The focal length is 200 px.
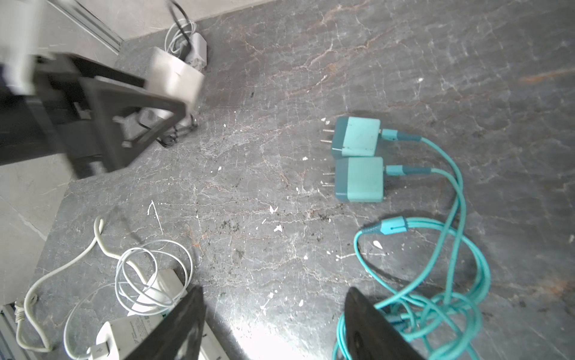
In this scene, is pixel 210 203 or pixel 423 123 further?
pixel 210 203

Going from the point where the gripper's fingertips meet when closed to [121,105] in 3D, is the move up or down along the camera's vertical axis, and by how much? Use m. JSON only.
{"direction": "up", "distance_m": 0.107}

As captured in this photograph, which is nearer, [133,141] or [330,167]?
[133,141]

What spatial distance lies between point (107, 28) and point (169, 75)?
628 mm

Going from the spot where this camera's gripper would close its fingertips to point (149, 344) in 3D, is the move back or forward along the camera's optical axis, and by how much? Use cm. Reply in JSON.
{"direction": "back", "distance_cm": 3.1}

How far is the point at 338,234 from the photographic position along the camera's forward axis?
22.4cm

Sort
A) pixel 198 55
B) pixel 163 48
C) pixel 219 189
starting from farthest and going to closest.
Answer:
pixel 163 48, pixel 198 55, pixel 219 189

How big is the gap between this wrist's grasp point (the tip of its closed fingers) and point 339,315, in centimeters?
15.2

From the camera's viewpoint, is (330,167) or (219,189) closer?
(330,167)

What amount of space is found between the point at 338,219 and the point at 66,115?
0.25m

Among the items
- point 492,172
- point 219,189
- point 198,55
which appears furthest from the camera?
point 198,55

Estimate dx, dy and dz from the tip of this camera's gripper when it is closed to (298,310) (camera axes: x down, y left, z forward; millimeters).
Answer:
(85, -27, 128)

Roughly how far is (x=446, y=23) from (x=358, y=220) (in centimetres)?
23.2

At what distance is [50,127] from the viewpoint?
141mm

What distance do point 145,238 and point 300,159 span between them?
29.9cm

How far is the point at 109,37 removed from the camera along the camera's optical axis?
0.60m

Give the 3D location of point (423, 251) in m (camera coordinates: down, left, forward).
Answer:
(0.064, -0.141, 0.190)

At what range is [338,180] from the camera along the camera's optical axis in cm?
21.3

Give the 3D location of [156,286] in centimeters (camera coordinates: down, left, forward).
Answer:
(13.6, 16.2, 27.5)

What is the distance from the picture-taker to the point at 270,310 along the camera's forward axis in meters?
0.23

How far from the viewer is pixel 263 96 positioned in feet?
1.03

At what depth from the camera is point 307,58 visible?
11.63 inches

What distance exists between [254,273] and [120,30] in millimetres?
741

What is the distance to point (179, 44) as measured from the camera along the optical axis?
0.44m

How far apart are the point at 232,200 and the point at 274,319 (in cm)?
15.0

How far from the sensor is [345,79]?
0.865ft

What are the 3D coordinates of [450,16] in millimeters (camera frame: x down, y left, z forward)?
(-172, -198, 228)
